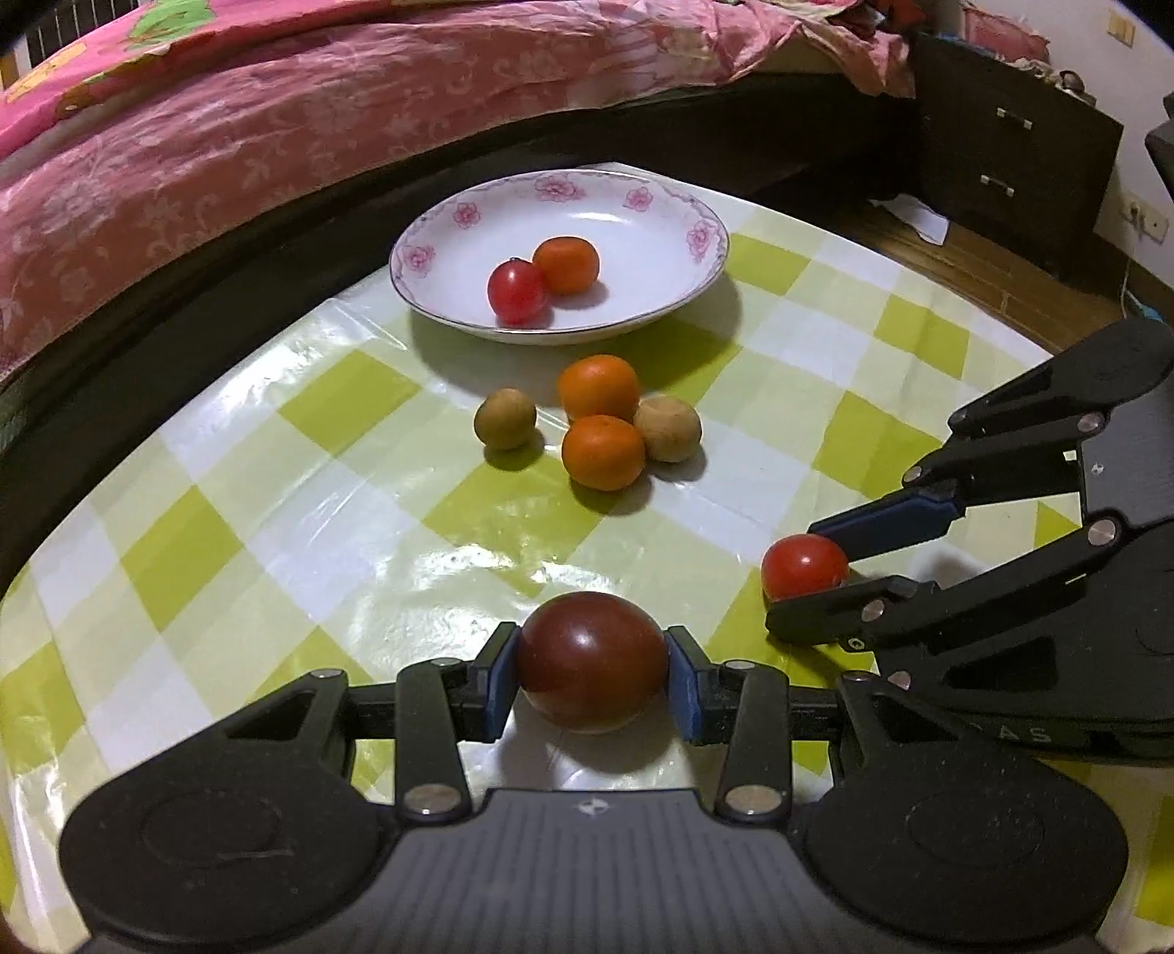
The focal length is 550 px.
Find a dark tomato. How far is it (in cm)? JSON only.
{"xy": [591, 663], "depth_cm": 12.8}
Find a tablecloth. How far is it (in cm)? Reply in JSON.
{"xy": [309, 514], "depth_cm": 20.4}
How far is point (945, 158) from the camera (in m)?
0.931
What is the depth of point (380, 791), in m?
0.142
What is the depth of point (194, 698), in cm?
15.3
